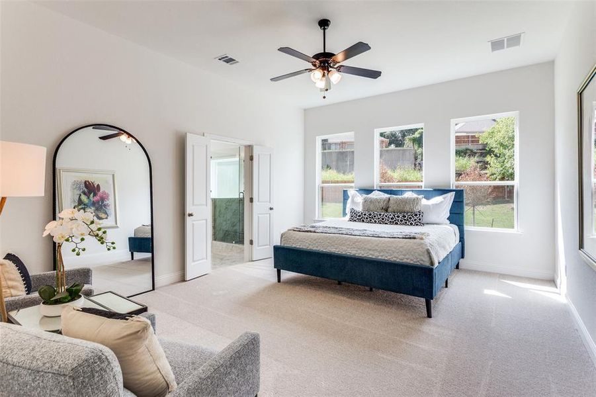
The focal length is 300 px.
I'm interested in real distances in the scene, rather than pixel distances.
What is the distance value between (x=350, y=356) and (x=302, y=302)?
45.4 inches

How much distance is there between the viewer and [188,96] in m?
4.29

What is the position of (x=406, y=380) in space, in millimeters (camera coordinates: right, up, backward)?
(728, -1218, -2012)

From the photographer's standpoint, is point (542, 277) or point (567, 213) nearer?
point (567, 213)

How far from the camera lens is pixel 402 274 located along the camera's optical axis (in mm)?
3090

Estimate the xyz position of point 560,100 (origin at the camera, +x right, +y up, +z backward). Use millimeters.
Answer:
(3174, 1179, -3623)

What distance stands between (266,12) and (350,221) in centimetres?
313

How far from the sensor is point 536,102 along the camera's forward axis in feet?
13.9

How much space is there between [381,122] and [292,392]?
477 centimetres

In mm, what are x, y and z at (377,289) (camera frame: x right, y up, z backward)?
(992, -1137, -3748)

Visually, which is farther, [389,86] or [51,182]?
[389,86]

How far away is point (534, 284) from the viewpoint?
3982 millimetres

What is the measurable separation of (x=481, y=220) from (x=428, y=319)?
2.59 metres

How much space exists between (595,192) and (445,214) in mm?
2380

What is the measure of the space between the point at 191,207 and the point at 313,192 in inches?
114

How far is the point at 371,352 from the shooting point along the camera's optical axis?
7.69 feet

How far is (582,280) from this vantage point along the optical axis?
8.48 ft

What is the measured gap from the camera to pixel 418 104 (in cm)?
515

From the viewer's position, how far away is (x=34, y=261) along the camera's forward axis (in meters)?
2.89

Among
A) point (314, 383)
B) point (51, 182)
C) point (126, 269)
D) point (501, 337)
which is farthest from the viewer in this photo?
point (126, 269)

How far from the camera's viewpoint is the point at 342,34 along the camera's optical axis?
11.2ft

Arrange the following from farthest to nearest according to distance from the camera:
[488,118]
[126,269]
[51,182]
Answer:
1. [488,118]
2. [126,269]
3. [51,182]
